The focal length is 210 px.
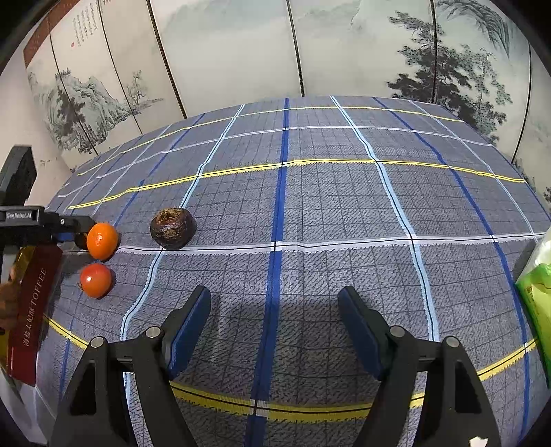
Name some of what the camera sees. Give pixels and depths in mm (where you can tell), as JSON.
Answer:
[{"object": "brown fruit", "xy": [173, 229], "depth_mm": 160}, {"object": "painted folding screen", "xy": [241, 52]}, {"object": "green packet", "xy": [537, 303]}]

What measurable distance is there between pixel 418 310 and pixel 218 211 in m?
0.181

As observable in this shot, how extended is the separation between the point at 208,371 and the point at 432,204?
222 millimetres

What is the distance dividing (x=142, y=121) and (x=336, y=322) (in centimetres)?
129.5

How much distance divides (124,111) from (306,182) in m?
1.313

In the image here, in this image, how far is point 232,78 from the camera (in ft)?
2.076

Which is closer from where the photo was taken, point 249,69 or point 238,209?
point 238,209

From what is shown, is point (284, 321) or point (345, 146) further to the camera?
point (345, 146)

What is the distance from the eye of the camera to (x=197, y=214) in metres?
0.196

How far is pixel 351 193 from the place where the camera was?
7.06 inches

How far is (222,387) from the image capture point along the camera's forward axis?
0.312ft

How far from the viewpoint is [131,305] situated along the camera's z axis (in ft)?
0.455

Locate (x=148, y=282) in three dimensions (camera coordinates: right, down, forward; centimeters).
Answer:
(-10.5, 4.1, 15.2)

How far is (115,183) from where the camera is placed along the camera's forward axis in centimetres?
30.6

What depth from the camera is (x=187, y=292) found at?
0.141 m

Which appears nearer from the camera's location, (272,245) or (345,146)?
(272,245)

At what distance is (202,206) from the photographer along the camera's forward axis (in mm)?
202

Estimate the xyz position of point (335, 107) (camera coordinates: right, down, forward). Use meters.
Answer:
(0.119, -0.241, 0.342)
